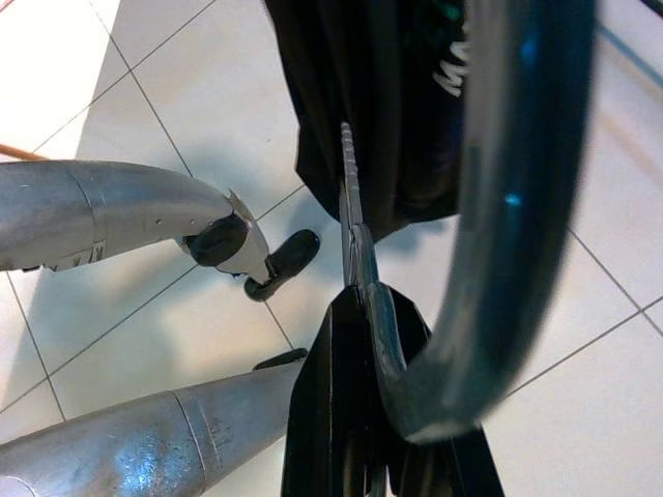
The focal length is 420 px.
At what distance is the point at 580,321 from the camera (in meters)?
0.689

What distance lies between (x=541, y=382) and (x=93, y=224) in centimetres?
67.4

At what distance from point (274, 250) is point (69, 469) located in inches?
22.40

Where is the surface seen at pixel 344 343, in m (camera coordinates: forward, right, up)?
(0.075, 0.002, -0.018)

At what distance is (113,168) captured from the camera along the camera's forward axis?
39.6 centimetres

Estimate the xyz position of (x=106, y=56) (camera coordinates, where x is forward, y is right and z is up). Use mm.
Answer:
(987, -522, 436)

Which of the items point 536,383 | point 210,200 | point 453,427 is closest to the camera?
point 453,427

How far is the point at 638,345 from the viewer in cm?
66.5

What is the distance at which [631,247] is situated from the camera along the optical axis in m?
0.690

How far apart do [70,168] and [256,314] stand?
19.12 inches

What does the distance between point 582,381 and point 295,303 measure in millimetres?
489

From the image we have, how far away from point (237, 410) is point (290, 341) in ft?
1.436

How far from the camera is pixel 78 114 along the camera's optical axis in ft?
3.224

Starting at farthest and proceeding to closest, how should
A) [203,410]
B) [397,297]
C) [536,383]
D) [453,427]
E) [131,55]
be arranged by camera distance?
1. [131,55]
2. [536,383]
3. [203,410]
4. [397,297]
5. [453,427]

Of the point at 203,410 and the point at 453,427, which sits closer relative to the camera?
the point at 453,427

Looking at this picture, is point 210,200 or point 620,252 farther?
point 620,252

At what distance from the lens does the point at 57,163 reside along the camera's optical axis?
1.204 feet

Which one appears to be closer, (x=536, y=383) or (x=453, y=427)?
(x=453, y=427)

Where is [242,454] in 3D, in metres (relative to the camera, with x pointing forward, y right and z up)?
(0.329, -0.068, -0.162)

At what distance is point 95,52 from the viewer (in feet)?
3.252

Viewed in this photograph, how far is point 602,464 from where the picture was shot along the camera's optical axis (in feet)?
2.117

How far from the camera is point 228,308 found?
2.693 feet

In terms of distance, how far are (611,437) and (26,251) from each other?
2.604 ft
